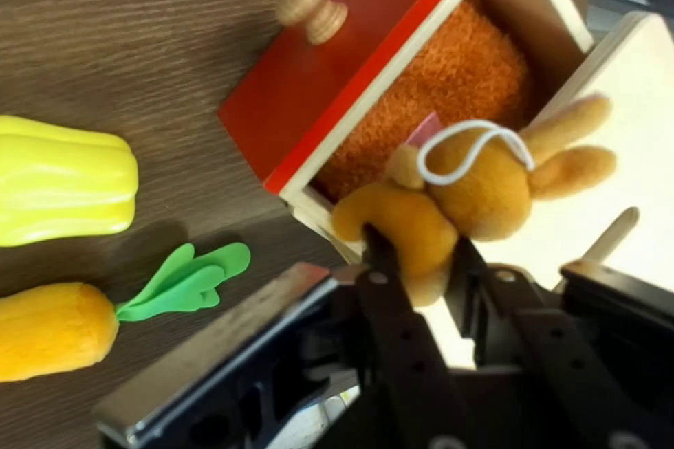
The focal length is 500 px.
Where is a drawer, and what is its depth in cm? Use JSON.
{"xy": [333, 64], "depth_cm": 18.2}
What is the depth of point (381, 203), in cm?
15.6
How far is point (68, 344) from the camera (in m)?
0.230
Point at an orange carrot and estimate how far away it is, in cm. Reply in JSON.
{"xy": [10, 333], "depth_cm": 22.5}
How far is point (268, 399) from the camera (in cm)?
9.4
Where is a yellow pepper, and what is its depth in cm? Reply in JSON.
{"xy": [56, 181], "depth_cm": 19.1}
